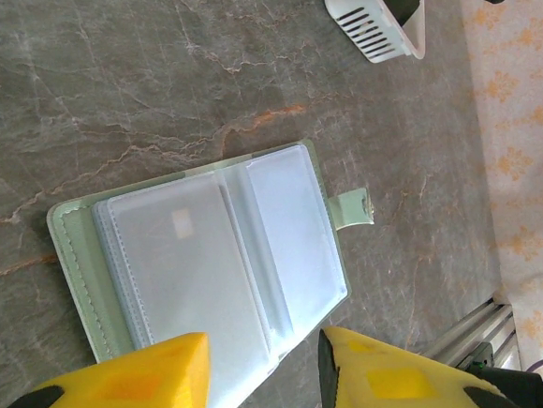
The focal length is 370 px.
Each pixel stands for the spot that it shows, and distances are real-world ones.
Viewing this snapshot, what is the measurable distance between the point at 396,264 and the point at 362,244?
0.059 meters

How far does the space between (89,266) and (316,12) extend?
0.239m

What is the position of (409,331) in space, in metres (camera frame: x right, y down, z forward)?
(0.118, 0.109, 0.316)

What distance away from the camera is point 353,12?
10.72 inches

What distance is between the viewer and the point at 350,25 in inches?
11.28

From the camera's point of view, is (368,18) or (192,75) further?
(368,18)

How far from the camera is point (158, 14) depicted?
162mm

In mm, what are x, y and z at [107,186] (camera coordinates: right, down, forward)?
(-60, -7, 133)

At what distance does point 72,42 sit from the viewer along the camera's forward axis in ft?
0.429

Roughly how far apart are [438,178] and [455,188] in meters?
0.068

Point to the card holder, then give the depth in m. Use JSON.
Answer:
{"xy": [217, 257], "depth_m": 0.153}

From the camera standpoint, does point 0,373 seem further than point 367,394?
Yes

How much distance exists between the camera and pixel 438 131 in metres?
0.458

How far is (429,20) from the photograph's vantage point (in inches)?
19.51

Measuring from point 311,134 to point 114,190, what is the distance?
142 mm

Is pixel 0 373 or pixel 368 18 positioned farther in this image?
pixel 368 18

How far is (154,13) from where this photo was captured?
16.0cm

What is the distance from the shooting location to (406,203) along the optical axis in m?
0.349
